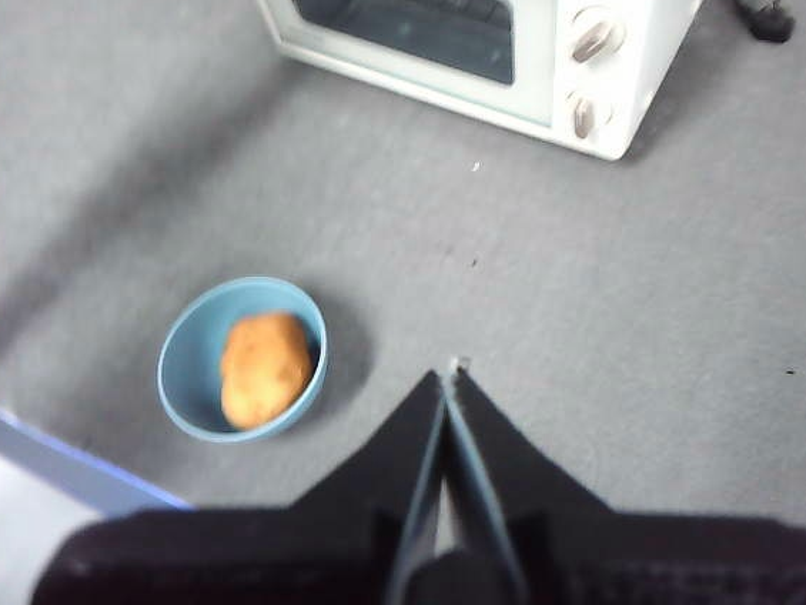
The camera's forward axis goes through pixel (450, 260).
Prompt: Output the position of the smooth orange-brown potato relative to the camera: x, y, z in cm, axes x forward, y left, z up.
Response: (45.2, 13.0, -7.6)

